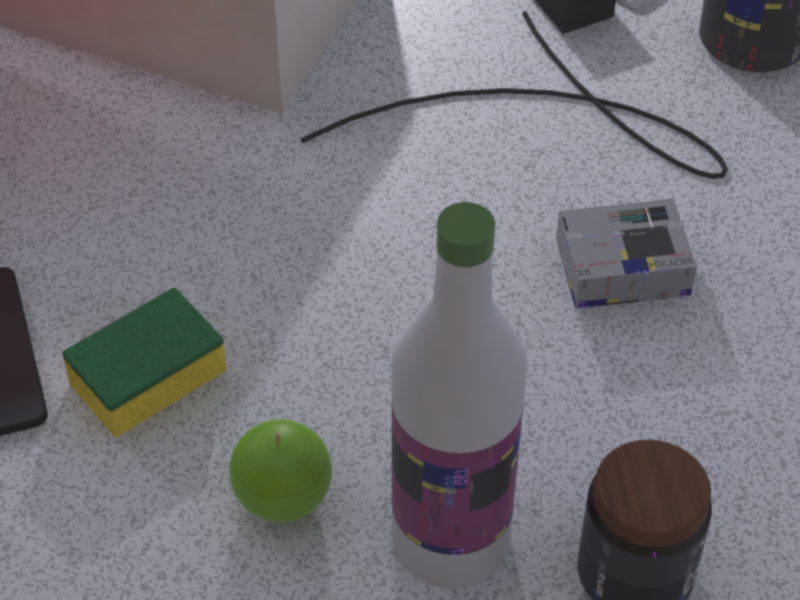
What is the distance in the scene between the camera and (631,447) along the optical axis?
106.2 centimetres

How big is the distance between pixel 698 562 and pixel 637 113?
428 mm

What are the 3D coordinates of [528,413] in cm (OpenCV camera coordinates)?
(8.7, 7.7, 120.0)

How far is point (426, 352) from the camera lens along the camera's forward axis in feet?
3.153

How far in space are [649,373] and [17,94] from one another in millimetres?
544

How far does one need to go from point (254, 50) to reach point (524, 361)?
1.484ft

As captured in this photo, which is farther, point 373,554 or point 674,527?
point 373,554

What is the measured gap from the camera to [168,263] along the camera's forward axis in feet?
4.208

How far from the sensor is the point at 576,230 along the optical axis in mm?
1261

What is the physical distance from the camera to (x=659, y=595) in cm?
107.2

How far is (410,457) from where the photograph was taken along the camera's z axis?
1.022 meters

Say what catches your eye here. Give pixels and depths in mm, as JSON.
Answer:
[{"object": "bottle", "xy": [457, 414], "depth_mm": 970}]

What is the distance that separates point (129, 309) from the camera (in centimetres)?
125.6

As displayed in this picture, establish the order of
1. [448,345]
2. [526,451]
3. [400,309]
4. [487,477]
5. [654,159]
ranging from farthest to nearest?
1. [654,159]
2. [400,309]
3. [526,451]
4. [487,477]
5. [448,345]

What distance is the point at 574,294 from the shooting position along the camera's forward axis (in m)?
1.252

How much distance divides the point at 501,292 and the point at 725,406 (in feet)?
0.586

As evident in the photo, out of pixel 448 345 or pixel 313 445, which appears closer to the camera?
pixel 448 345

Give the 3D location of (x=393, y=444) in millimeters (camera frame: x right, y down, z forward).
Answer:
(-4, 85, 1042)
